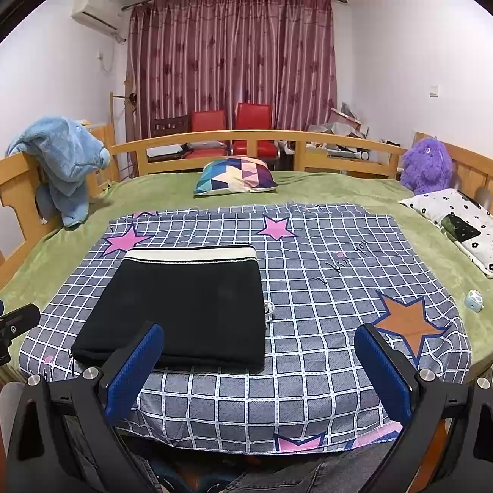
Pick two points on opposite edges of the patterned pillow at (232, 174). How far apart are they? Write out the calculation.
Actual size ≈ 32.0 cm
Endpoints: (200, 177), (270, 172)
Size in pixels = √((270 - 200)² + (177 - 172)²) = 70 px
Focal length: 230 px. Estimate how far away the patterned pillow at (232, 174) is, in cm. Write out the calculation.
Distance from the camera = focal length × actual size / size in pixels = 230 × 32.0 / 70 = 105.1 cm
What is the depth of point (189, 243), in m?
0.636
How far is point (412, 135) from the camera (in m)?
1.300
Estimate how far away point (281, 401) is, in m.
0.289
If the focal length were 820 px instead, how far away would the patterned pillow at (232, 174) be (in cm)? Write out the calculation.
Distance from the camera = focal length × actual size / size in pixels = 820 × 32.0 / 70 = 374.9 cm
